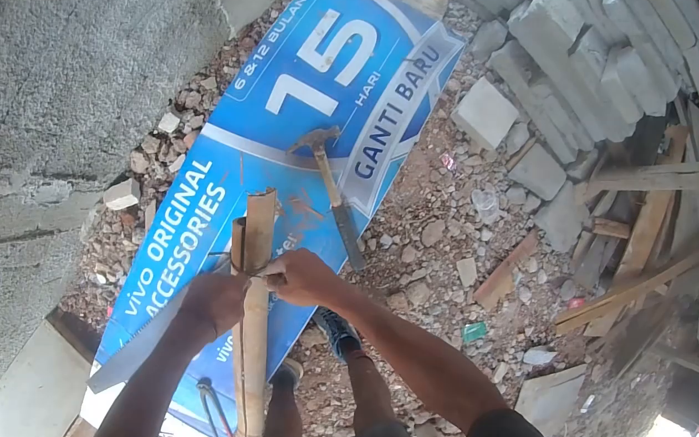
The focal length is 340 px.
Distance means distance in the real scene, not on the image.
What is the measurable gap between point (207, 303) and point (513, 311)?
1257 millimetres

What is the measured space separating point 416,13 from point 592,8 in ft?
2.471

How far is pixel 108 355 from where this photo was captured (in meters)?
0.637

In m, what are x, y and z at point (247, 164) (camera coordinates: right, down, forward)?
(-0.201, -0.106, 0.650)

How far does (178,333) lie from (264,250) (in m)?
0.192

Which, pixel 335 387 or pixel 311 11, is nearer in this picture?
pixel 311 11

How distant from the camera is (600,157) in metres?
1.178

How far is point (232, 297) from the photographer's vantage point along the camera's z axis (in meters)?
0.416

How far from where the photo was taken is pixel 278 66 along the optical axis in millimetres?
652

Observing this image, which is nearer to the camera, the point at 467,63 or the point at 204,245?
the point at 204,245

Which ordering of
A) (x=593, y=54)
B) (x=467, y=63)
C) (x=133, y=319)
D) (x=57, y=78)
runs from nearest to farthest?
(x=57, y=78), (x=133, y=319), (x=593, y=54), (x=467, y=63)

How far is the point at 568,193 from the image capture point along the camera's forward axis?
118.1 centimetres

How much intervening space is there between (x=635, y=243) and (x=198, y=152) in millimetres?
1588

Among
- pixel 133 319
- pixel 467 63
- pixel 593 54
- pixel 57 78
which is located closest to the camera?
pixel 57 78

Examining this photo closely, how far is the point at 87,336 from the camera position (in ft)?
3.523

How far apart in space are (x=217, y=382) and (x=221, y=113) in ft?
1.953

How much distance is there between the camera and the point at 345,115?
0.660 m

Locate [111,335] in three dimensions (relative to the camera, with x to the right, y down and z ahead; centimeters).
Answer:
(-56.7, 29.4, 64.1)

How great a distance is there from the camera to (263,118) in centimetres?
65.0

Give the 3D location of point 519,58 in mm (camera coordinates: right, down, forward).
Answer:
(681, -613, 1107)

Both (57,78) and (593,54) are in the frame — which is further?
(593,54)

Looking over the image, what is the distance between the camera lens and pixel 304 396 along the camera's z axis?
111.8 cm

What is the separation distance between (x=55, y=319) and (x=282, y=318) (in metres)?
1.163
